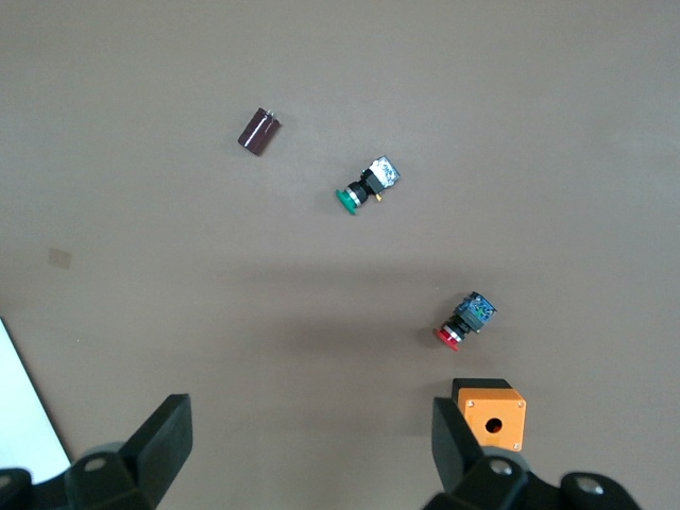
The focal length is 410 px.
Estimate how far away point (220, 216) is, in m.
0.540
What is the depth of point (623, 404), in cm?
58.0
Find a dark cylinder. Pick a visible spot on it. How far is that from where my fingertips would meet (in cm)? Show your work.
Where the fingertips would meet: at (315, 406), depth ~ 16.4 cm
Dark cylinder: at (258, 132), depth ~ 50.0 cm
Ahead = object depth - fingertip depth = 50.0 - 16.4 = 33.6 cm
Right of the fingertips ~ -9.1 cm
Down from the fingertips ~ -21.1 cm
Total distance = sqrt(ahead**2 + right**2 + down**2) = sqrt(33.6**2 + (-9.1)**2 + (-21.1)**2) = 40.7 cm
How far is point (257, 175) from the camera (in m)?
0.533
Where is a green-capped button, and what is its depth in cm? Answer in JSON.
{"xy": [368, 187], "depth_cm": 51.2}
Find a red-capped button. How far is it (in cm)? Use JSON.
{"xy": [464, 320], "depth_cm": 53.4}
